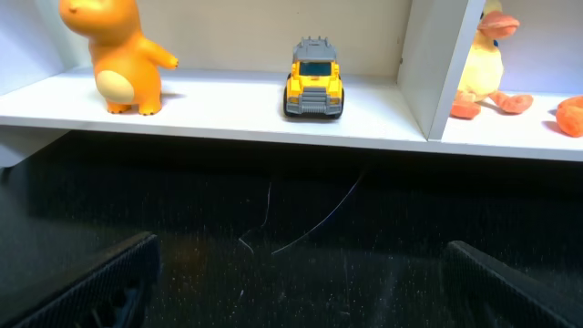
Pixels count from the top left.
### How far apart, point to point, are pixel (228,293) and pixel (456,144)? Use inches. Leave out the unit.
9.9

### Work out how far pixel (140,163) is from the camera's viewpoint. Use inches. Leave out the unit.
16.4

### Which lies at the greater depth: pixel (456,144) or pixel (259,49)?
pixel (259,49)

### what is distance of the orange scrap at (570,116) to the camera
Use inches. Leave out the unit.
11.1

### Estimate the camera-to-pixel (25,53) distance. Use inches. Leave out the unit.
16.4

